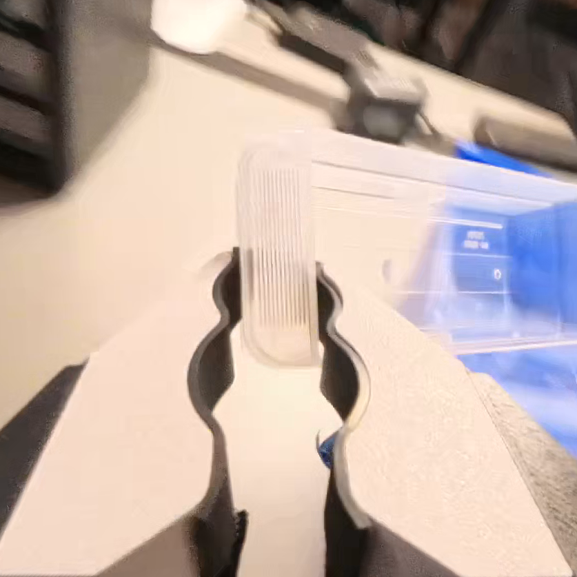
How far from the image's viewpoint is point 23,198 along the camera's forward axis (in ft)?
1.328

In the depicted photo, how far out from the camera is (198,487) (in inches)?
2.86

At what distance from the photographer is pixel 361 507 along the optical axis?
7.1 centimetres

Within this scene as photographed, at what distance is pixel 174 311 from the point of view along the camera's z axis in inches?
4.32

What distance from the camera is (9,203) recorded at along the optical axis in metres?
0.398

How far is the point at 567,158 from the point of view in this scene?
0.619m

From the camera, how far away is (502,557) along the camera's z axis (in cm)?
6.6

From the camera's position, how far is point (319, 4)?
80.89 inches

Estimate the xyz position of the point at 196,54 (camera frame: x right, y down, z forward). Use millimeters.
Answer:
(-97, -241, 595)

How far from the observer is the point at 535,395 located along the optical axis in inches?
14.13
